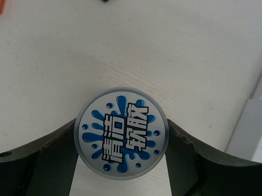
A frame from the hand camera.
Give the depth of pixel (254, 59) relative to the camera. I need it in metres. 0.23 m.
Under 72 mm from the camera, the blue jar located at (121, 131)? No.
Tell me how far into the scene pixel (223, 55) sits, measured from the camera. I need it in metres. 0.23 m.
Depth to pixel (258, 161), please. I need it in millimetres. 230 mm.
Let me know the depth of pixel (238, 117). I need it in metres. 0.23 m.
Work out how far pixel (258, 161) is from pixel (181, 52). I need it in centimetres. 17 cm.
